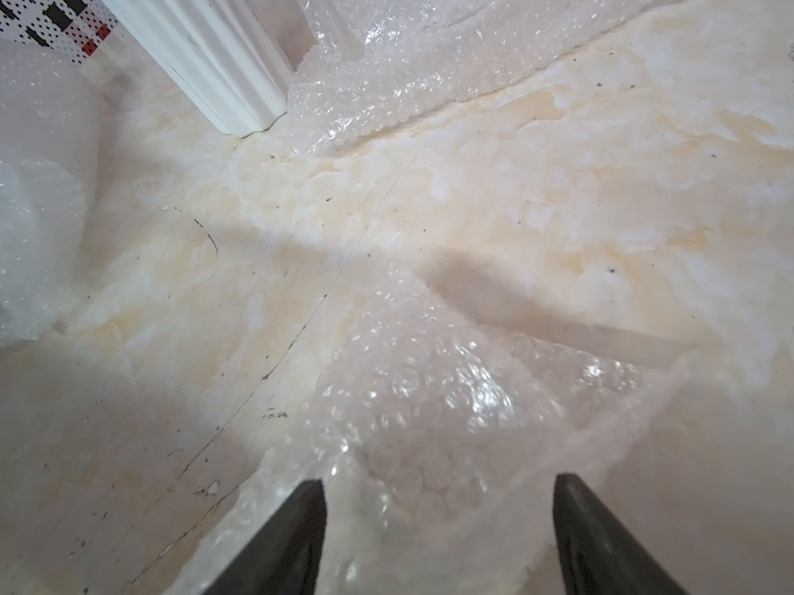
lateral delta fingertips to the bubble wrap located at <9, 117>
33.8 cm to the left.
up or down in the cam view to aim at the bubble wrap located at <9, 117>
Up, as the camera sees it.
